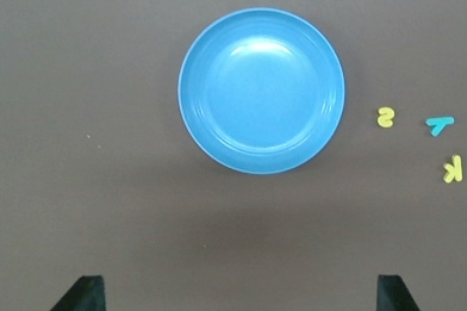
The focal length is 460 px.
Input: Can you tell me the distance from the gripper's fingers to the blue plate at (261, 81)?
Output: 41.2 centimeters
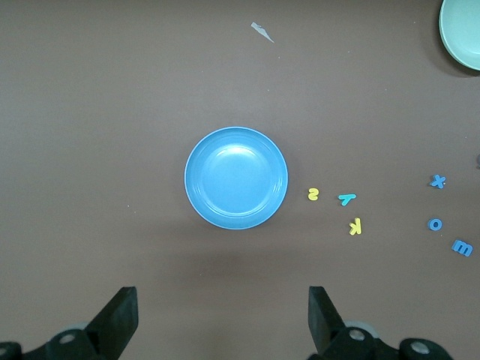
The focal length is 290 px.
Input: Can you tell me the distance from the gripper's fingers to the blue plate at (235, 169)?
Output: 41.8 centimeters
